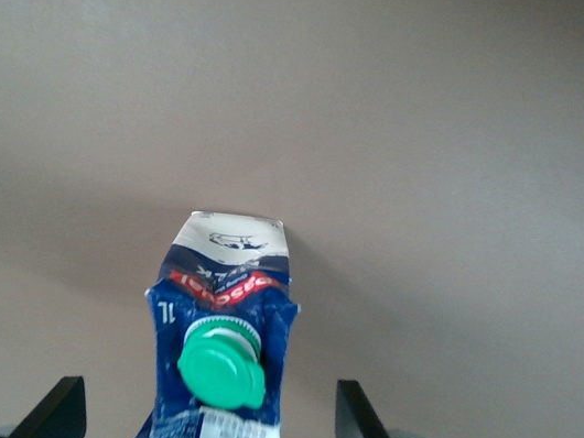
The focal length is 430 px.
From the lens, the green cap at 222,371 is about 17 centimeters away.
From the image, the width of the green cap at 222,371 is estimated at 3 centimeters.
